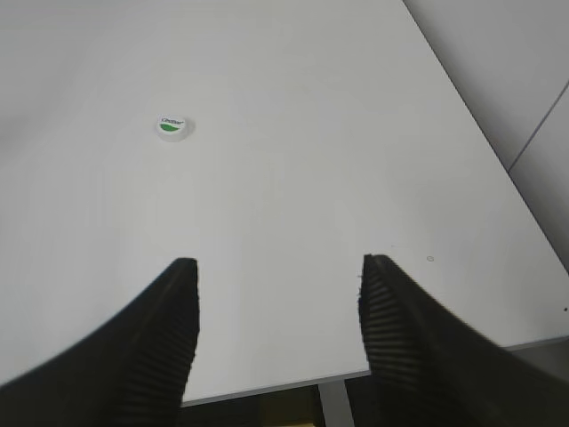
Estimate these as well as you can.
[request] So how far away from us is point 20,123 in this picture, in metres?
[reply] 0.471 meters
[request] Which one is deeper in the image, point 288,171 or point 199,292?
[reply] Point 288,171
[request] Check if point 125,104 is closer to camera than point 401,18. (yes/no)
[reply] Yes
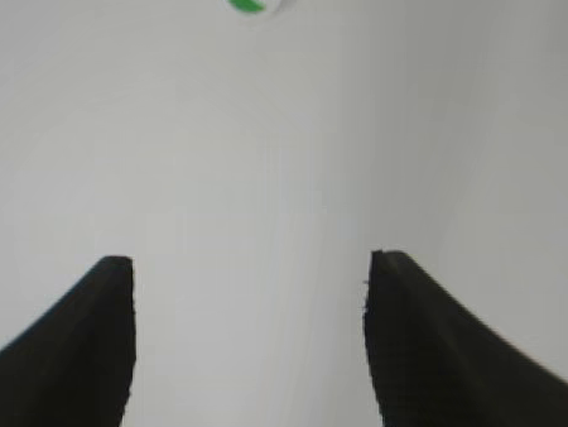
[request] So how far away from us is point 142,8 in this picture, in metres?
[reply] 0.285 meters
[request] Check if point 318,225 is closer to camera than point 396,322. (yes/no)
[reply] No
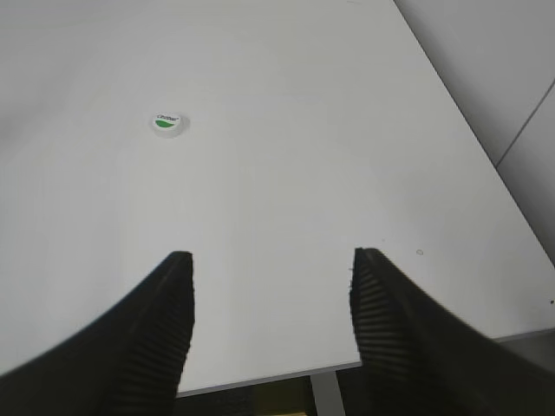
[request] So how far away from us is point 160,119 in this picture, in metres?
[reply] 0.467 meters
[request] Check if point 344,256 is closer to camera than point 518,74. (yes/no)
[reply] Yes
